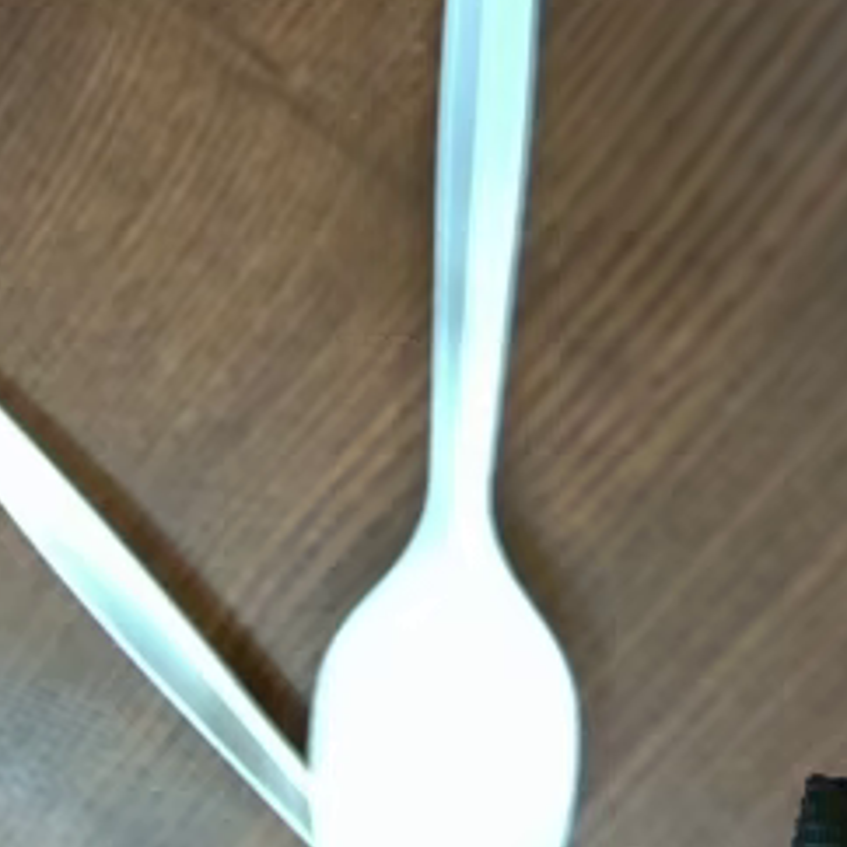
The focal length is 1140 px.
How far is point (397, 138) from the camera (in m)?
0.158
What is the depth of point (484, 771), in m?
0.160
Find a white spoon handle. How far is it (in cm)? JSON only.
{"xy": [488, 78], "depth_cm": 15.4}
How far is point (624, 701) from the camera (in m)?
0.163
